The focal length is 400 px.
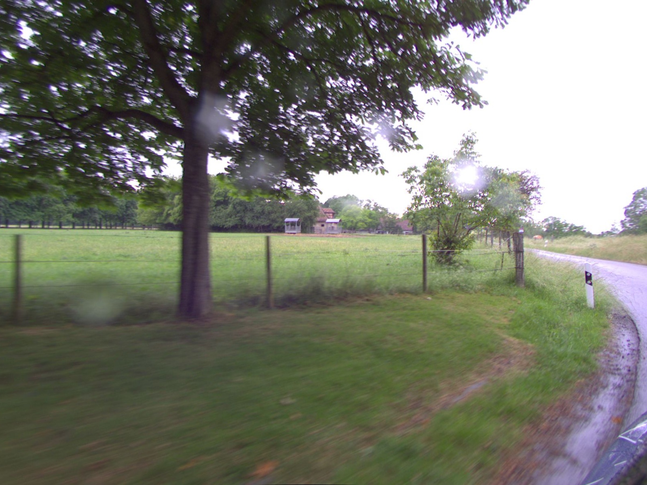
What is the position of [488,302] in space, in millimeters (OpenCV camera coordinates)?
(3286, 1149, 8141)

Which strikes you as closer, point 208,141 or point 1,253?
point 208,141

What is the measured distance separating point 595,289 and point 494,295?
112 inches

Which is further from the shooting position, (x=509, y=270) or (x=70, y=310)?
(x=509, y=270)

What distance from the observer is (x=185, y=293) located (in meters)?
6.47

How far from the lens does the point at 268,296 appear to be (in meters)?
7.64

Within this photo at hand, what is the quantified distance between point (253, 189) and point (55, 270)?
7228 mm

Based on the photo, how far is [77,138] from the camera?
8.33 meters

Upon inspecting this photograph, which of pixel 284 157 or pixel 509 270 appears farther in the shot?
pixel 509 270

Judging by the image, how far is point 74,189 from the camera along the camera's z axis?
9207 mm

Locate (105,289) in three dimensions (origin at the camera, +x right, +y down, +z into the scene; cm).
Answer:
(-452, 94, 817)

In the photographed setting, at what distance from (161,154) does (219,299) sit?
3431mm

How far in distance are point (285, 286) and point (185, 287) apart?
7.55 ft

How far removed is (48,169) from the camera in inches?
343

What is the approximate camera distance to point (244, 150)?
854cm

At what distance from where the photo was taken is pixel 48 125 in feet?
27.1

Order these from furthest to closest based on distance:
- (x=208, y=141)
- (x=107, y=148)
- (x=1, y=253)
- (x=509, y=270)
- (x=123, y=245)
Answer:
(x=123, y=245), (x=1, y=253), (x=509, y=270), (x=107, y=148), (x=208, y=141)

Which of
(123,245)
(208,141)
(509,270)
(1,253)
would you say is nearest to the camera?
(208,141)

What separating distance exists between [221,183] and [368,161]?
152 inches

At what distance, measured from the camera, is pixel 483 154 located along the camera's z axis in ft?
42.4

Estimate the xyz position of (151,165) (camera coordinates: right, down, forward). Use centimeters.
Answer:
(-388, -168, 888)

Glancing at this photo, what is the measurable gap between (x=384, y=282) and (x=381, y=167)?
8.90 ft

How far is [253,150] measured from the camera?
8.23m
